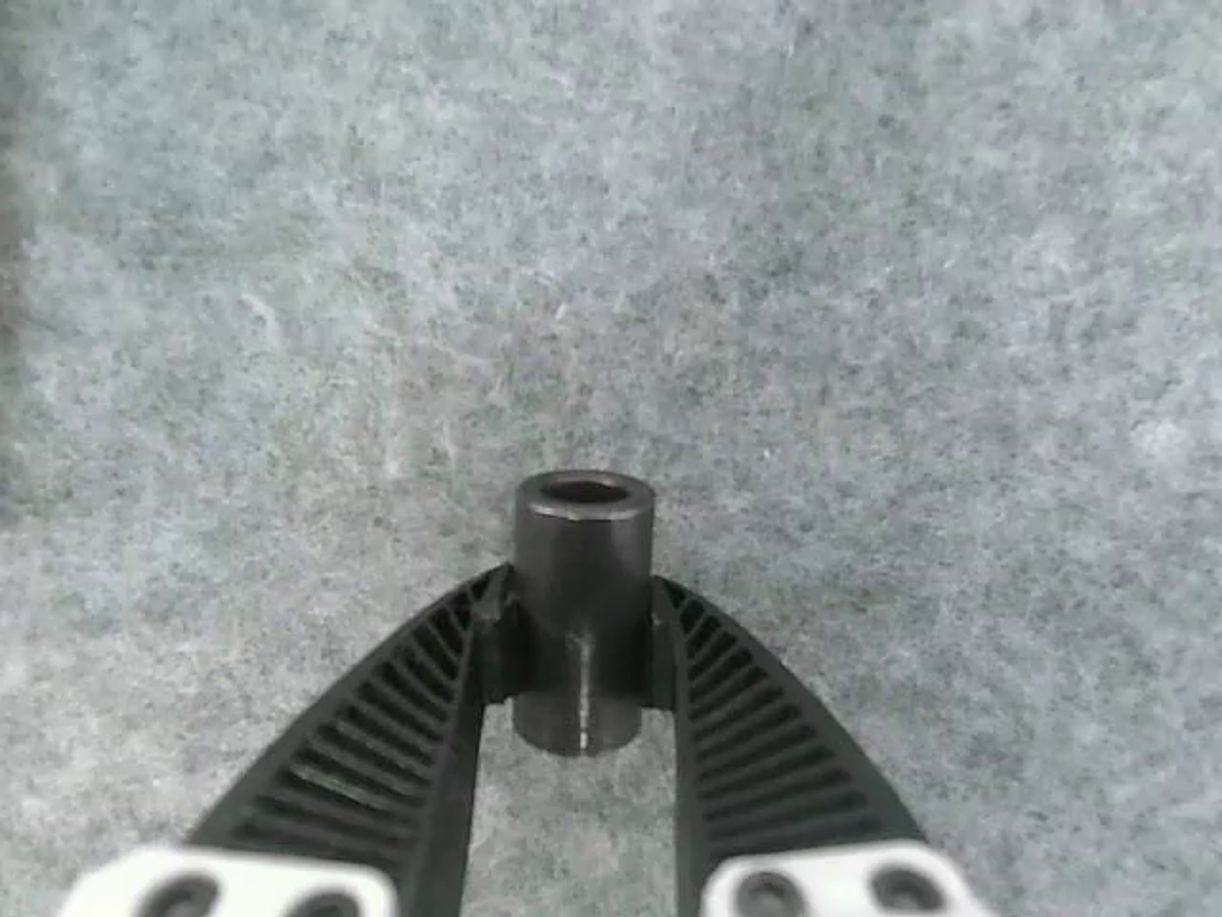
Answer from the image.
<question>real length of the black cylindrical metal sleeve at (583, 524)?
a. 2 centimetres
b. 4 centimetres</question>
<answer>b</answer>
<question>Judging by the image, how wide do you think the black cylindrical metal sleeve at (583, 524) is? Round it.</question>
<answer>2 centimetres</answer>
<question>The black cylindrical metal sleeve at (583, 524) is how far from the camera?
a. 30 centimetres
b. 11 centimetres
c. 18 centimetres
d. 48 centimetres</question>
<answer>b</answer>
